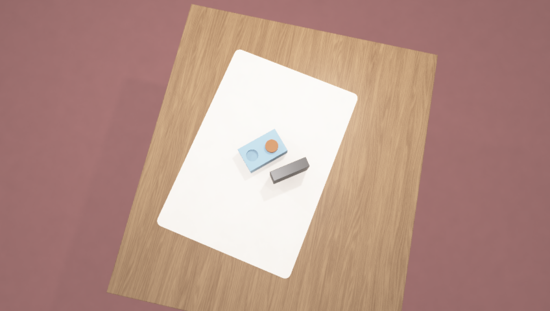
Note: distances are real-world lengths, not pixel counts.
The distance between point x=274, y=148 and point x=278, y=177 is 86 millimeters.
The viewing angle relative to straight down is 11 deg.
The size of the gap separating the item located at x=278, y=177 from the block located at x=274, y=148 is 31 millimeters.
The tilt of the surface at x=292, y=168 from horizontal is 1 deg.
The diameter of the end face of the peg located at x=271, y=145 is 36 millimeters.
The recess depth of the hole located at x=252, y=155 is 8 millimeters.
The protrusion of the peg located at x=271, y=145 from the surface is 9 millimeters.
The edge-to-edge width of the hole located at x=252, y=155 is 33 millimeters.
